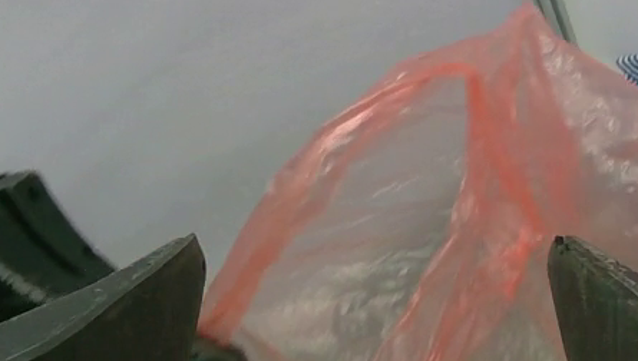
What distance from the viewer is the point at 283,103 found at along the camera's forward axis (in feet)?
2.687

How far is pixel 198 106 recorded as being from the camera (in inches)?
30.69

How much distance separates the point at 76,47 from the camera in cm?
70.1

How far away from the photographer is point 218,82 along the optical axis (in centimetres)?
77.5

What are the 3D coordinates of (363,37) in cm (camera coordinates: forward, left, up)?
(81.7, -6.1, 18.9)

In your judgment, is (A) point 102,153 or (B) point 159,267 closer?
(B) point 159,267

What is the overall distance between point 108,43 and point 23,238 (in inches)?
20.15

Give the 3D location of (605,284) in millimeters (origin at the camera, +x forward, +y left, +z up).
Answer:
(108, -52, -19)

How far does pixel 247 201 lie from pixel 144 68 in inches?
9.02

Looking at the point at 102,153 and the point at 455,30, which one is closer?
the point at 102,153

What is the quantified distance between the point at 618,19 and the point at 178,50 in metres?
0.569

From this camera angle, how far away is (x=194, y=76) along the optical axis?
2.495ft

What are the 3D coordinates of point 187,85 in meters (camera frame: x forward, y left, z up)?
(0.763, 0.156, 0.115)

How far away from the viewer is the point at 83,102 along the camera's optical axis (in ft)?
2.393

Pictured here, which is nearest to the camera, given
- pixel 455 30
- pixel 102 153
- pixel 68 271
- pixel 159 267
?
pixel 159 267

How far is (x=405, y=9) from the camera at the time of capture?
820 mm

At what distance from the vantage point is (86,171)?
768 mm

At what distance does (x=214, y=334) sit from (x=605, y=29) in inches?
30.40

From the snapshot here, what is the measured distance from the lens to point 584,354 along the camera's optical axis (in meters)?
0.120

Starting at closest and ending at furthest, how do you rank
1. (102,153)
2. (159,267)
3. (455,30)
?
1. (159,267)
2. (102,153)
3. (455,30)

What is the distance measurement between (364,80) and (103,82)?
32.9cm

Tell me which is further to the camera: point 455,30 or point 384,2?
point 455,30

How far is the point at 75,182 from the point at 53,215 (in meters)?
0.535
